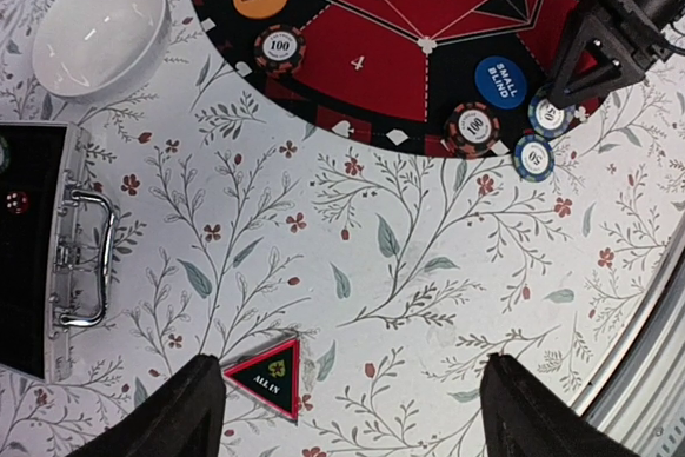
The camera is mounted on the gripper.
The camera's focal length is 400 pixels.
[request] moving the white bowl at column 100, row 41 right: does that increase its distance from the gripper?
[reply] no
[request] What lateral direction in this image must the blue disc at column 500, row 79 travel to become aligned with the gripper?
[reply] left
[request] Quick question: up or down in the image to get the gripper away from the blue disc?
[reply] down
